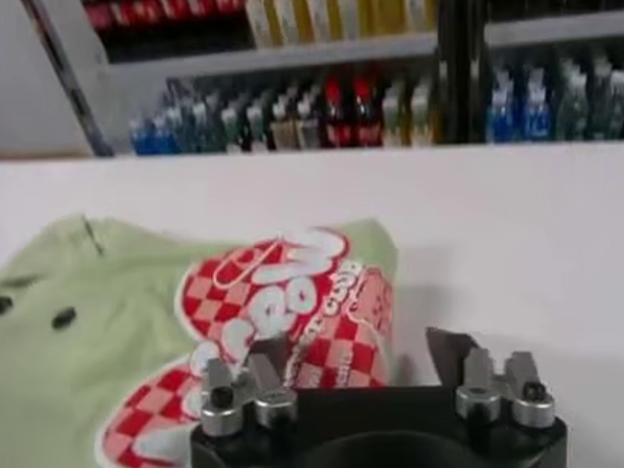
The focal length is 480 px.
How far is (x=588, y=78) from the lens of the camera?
3.368 feet

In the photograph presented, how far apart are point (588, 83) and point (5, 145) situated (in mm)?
2537

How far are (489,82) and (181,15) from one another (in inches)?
29.21

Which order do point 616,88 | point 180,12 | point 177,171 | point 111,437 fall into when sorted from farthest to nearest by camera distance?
point 180,12
point 616,88
point 177,171
point 111,437

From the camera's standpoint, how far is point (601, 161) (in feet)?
1.139

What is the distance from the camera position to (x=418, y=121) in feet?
3.712

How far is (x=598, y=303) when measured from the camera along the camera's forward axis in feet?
0.790

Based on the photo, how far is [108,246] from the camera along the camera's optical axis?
0.376 metres

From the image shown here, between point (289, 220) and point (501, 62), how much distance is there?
1.073 m

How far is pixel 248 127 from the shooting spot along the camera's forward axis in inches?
51.42

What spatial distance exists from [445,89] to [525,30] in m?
0.195

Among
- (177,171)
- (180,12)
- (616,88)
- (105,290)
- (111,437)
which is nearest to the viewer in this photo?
(111,437)

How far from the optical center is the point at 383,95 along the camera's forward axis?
1.192 m

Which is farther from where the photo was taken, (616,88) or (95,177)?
(616,88)

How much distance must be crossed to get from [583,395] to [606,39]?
120.3cm

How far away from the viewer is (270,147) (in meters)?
1.287

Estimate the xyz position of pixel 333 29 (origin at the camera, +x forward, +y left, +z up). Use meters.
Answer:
(1.086, -0.051, 0.464)

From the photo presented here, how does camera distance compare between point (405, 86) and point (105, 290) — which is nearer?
point (105, 290)

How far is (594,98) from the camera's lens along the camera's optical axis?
99.3cm

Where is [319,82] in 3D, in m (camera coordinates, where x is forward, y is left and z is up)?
(1.364, -0.023, 0.430)

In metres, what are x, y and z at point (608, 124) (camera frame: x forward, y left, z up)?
(1.001, -0.657, 0.243)

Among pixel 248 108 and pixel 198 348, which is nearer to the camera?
pixel 198 348

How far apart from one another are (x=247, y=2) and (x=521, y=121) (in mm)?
684
